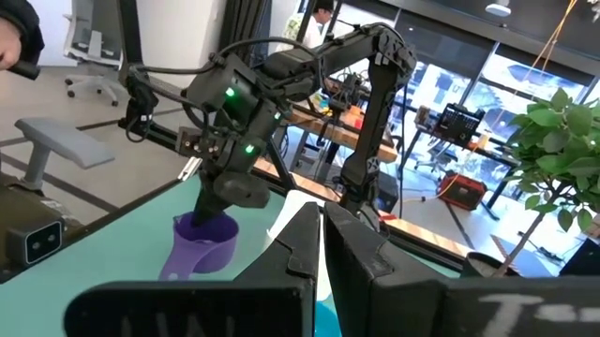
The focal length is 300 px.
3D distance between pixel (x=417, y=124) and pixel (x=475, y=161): 0.8 metres.
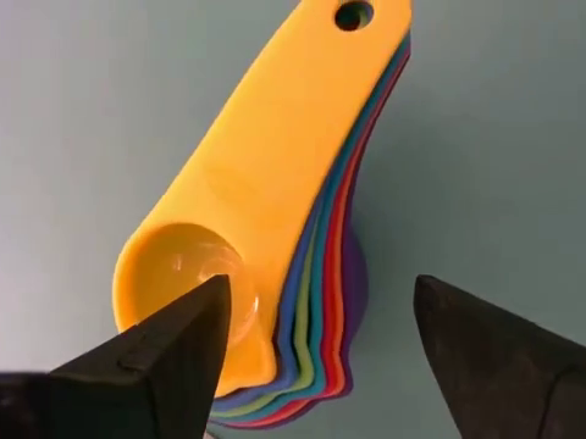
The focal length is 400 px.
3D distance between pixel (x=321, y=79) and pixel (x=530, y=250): 0.1 metres.
